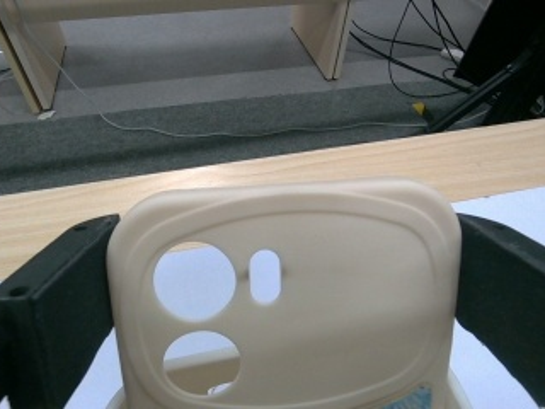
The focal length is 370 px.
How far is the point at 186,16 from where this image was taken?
1.996 m

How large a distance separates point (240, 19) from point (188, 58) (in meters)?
0.475

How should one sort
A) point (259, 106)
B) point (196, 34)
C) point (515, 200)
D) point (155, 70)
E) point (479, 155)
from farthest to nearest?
point (196, 34) → point (155, 70) → point (259, 106) → point (479, 155) → point (515, 200)

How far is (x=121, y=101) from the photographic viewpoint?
4.838ft

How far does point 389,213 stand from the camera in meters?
0.083

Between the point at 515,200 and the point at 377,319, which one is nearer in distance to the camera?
the point at 377,319

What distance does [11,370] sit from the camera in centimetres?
5.9

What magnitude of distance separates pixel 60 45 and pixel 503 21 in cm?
181.5

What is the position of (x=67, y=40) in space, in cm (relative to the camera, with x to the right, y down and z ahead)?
(-103.3, -82.7, 179.3)

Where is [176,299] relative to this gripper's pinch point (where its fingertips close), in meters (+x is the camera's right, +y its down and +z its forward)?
(-0.061, 0.049, 0.103)

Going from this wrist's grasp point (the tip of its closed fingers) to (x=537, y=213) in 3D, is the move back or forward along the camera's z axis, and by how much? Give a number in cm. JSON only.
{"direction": "forward", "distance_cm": 17.1}

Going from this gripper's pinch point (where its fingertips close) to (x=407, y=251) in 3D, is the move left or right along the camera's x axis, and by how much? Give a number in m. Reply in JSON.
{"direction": "right", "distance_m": 0.027}

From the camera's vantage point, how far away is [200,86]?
156.0cm

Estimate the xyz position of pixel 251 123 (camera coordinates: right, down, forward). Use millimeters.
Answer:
(-83, -309, 1408)

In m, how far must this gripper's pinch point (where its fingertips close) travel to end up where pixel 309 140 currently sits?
1.275

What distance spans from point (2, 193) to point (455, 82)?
1796 millimetres

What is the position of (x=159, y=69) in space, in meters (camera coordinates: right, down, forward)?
(-0.515, -0.614, 1.645)

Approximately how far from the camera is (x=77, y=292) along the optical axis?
6.9 cm

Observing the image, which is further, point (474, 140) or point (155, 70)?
point (155, 70)

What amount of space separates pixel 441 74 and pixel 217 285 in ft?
5.810

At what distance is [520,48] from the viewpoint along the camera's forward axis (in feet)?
3.895

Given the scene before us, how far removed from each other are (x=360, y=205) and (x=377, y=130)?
1.407 meters

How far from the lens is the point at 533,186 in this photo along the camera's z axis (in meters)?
0.332

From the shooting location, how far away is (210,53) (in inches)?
68.82

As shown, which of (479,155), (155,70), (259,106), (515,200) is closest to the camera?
(515,200)

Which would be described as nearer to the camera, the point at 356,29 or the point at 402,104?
the point at 402,104

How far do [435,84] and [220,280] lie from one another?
1.677 metres
